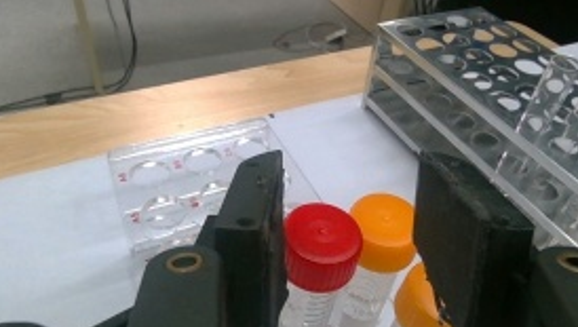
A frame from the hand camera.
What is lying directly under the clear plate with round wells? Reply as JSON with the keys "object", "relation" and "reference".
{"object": "white sheet", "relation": "under", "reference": "clear plate with round wells"}
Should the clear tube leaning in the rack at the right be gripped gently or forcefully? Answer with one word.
Gently
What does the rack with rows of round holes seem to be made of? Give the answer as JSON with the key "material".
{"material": "metal"}
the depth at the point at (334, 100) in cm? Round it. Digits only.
38
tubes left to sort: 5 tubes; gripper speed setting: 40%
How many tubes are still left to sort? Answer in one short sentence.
There are 5 tubes left to sort.
